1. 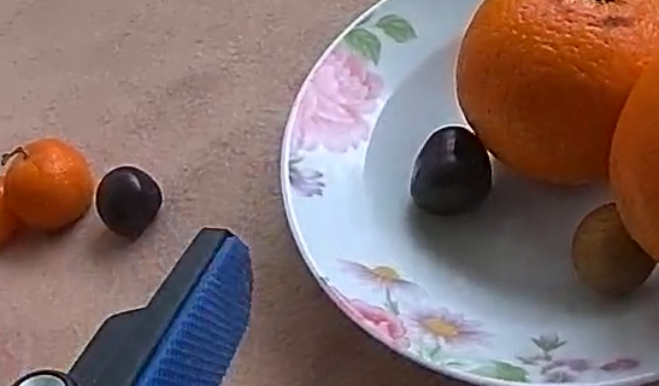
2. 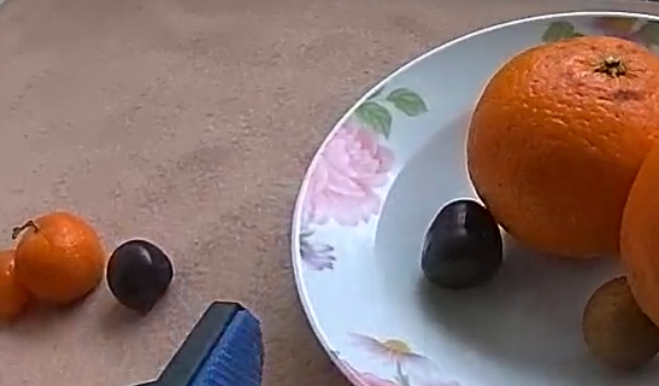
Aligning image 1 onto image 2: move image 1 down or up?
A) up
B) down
B)
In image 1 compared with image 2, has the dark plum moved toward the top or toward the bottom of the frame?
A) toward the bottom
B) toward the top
B)
